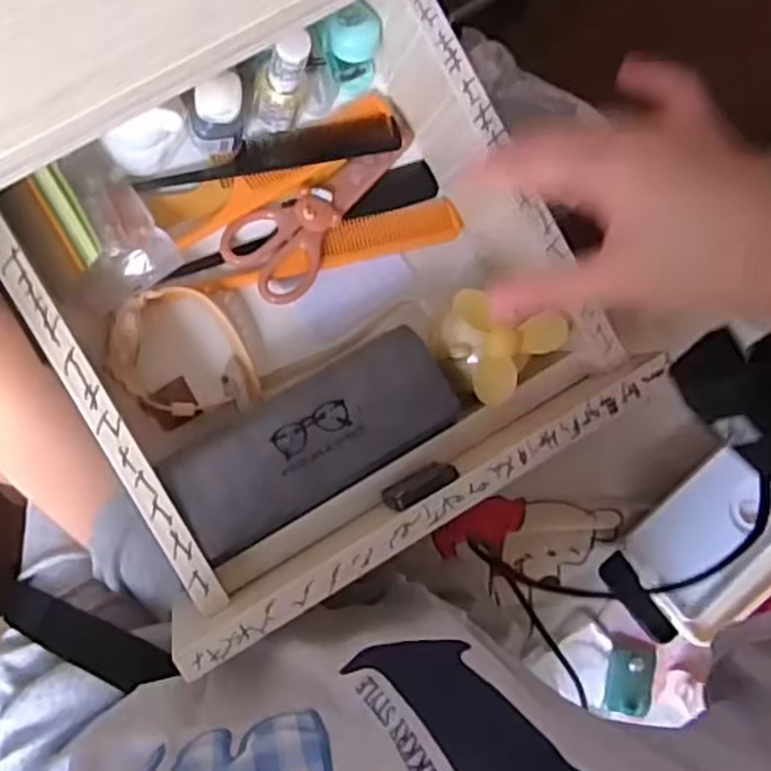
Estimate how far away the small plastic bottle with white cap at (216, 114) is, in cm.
41.9
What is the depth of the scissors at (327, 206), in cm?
45.7
